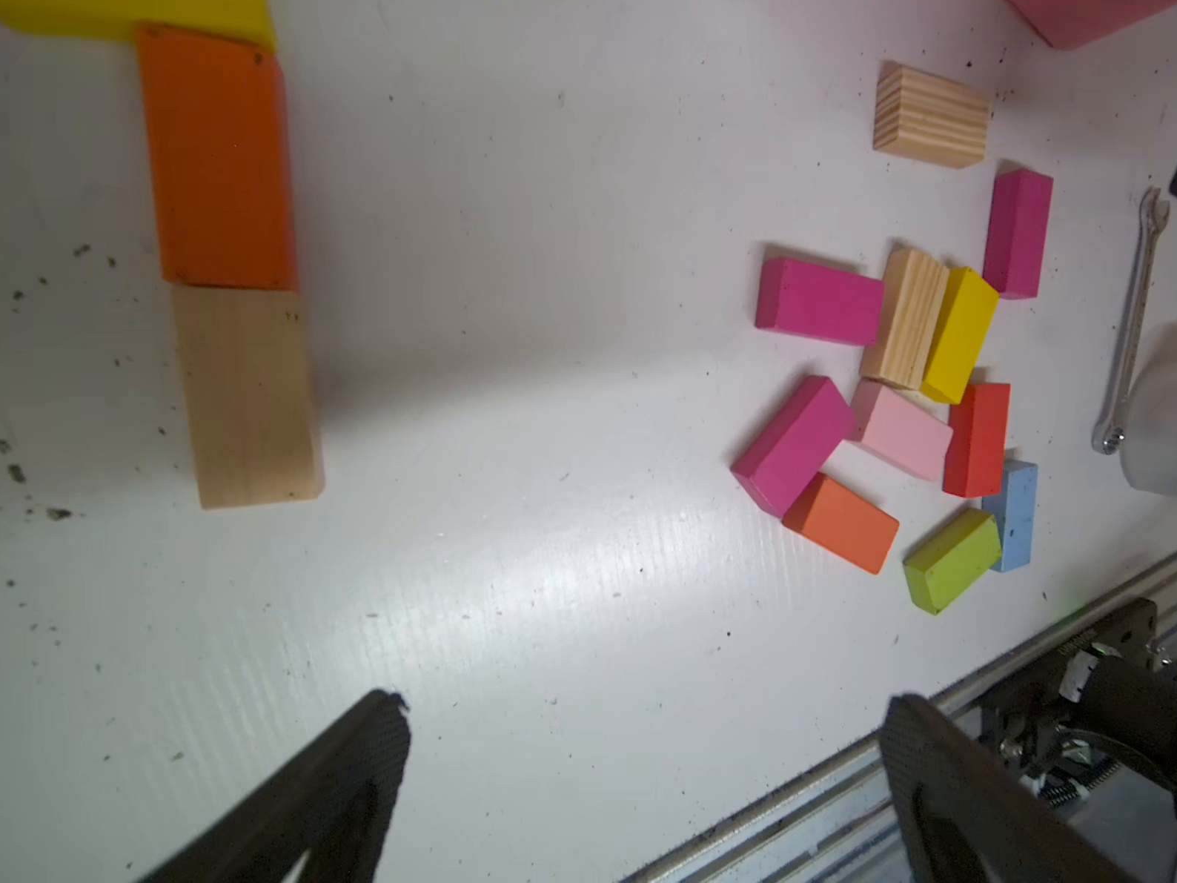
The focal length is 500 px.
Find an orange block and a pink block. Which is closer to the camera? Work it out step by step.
Orange block: pixel (213, 84), depth: about 13.2 cm
Pink block: pixel (810, 424), depth: about 22.5 cm
Comparison: 13.2 < 22.5
Answer: orange block
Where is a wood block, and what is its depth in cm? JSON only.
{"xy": [242, 347], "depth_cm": 14.2}
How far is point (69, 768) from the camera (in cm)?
15.0
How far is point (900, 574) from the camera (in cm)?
28.2
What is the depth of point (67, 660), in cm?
14.7
